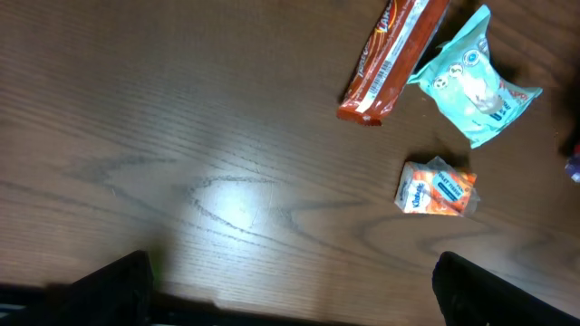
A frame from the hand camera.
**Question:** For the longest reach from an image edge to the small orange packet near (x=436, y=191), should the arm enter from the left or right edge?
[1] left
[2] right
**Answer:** 1

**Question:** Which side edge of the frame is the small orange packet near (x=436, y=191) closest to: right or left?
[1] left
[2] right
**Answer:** 2

